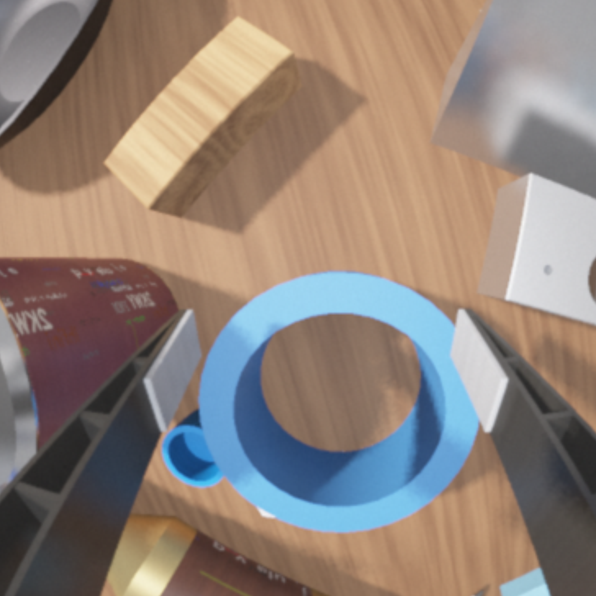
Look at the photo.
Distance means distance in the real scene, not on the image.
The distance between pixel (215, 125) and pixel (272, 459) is 137 millimeters.
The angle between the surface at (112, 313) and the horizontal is 90°.
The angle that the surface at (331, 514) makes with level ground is 2°.
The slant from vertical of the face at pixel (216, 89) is 90°.
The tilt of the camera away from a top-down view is 8°.
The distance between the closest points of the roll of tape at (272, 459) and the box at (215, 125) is 57 millimeters.
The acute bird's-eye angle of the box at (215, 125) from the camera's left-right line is 48°.
